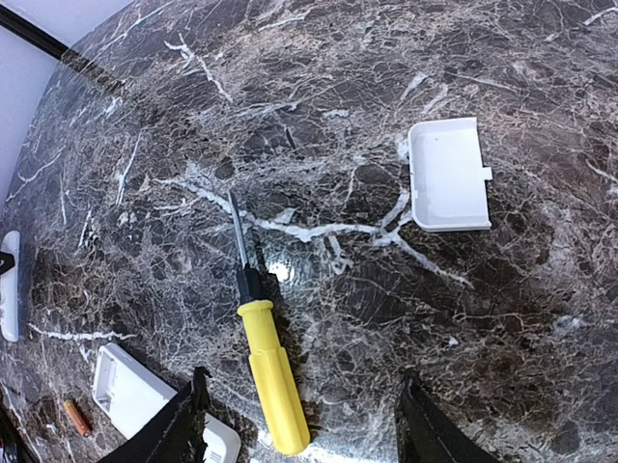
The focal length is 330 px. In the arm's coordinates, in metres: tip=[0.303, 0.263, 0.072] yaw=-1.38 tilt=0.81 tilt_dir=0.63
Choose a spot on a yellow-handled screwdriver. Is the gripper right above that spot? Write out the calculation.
Yellow-handled screwdriver: pixel (271, 370)
Going straight down, the gripper lands at: (354, 371)
Error right in the image ≈ -0.036 m
Error up in the image ≈ 0.001 m
Image right, in the arm's axes = (cos(yaw), sin(yaw)) = (cos(-1.38), sin(-1.38)) = (0.190, -0.982)
Image up, in the arm's axes = (-sin(yaw), cos(yaw)) = (0.982, 0.190)
Move = error right × image right + error up × image up = -0.036 × (0.190, -0.982) + 0.001 × (0.982, 0.190) = (-0.006, 0.036) m
Target = tip + move = (0.303, 0.263) + (-0.006, 0.036) = (0.297, 0.299) m
Distance to move = √((-0.006)² + 0.036²) = 0.036 m
Lined up (within 0.02 m)? 0.036 ≥ 0.02, so no
